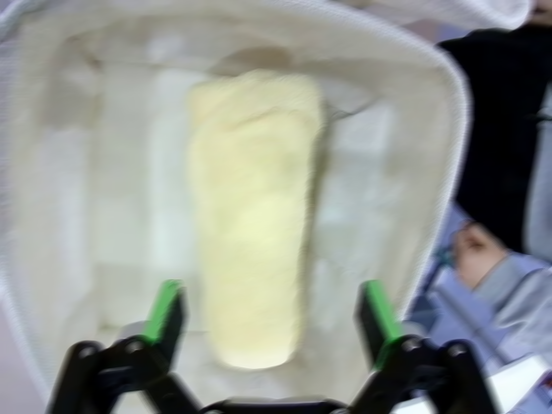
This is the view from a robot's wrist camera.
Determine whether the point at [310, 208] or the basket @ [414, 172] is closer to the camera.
basket @ [414, 172]
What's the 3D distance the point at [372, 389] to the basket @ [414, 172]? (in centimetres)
12.8
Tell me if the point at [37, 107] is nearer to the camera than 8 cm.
No
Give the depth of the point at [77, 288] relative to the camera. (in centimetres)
19.3
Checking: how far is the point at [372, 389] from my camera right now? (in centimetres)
7.4
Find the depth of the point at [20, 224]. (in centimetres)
11.3
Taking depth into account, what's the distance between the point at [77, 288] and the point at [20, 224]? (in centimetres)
9.7
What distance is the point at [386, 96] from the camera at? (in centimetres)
18.2
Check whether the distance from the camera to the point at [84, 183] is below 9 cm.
No
